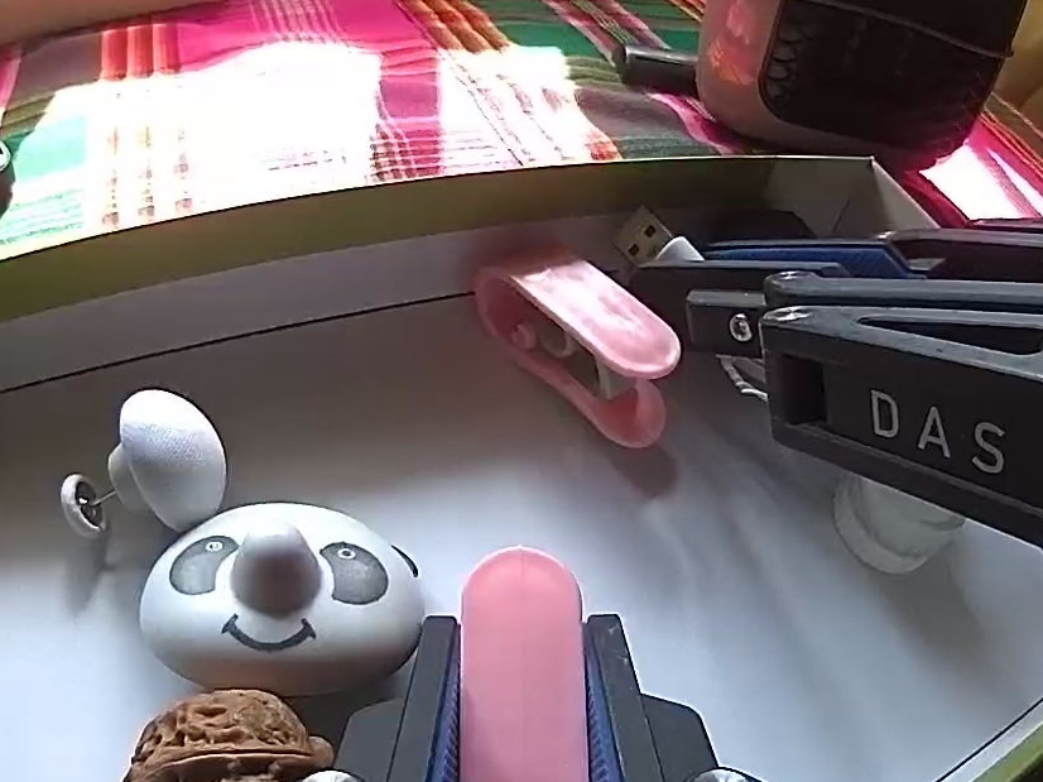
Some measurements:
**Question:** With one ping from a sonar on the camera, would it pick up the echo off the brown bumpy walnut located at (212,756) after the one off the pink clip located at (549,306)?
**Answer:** No.

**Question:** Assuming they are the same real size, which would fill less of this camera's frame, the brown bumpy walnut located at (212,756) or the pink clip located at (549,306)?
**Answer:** The pink clip.

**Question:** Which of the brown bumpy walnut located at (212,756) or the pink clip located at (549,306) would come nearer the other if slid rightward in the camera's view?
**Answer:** The brown bumpy walnut.

